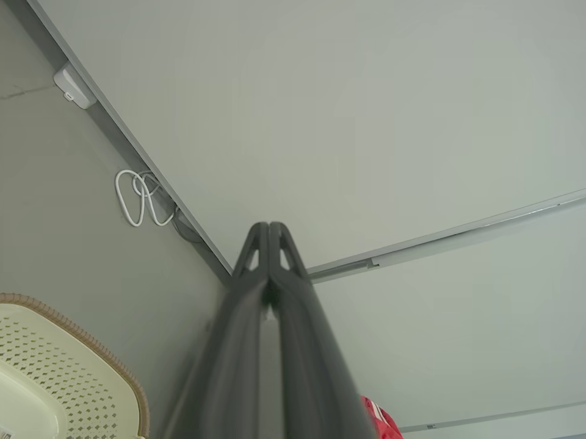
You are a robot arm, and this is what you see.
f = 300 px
**Question:** What distance is pixel <376, 233> from the camera at, in centimetres? Answer in JSON.
**Answer:** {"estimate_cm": 84.0}

**Question:** Depth to pixel <416, 341>, please. [centimetres] Answer in JSON.
**Answer:** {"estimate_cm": 108.8}

**Question:** Pixel <158, 191> or pixel <36, 380>, which one's closer? Answer in JSON.
**Answer:** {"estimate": "pixel <36, 380>"}

**Question:** What's the camera's distance to pixel <495, 52>, in centimetres? Answer in JSON.
**Answer:** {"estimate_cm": 57.7}

**Question:** How far is pixel <90, 106> from me, looking through this camera, in centimetres? Answer in JSON.
**Answer:** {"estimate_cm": 66.4}

**Question:** what is distance of pixel <138, 207> to the camera
[centimetres] Answer in JSON.
**Answer:** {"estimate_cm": 73.7}

